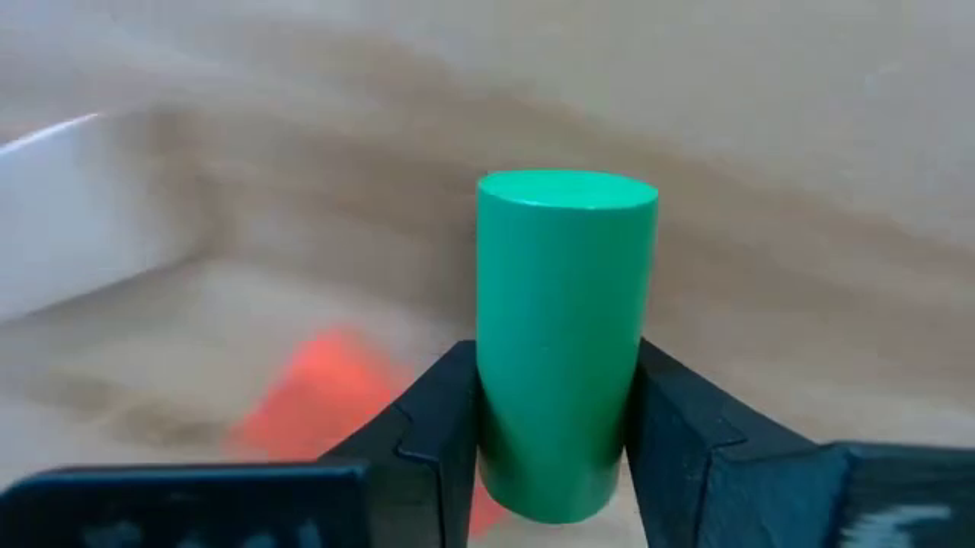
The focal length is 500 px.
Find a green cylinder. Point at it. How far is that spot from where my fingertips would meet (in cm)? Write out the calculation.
Where the fingertips would meet: at (545, 361), depth: about 10.9 cm
Green cylinder: at (567, 221), depth: about 7.0 cm
Ahead = object depth - fingertip depth = 7.0 - 10.9 = -3.9 cm
Right of the fingertips: about -0.1 cm
Down from the fingertips: about -2.6 cm
Total distance = sqrt(ahead^2 + right^2 + down^2) = sqrt((-3.9)^2 + (-0.1)^2 + (-2.6)^2) = 4.7 cm
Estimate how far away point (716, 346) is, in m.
0.113
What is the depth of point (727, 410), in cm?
7.2
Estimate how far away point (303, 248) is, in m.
0.110
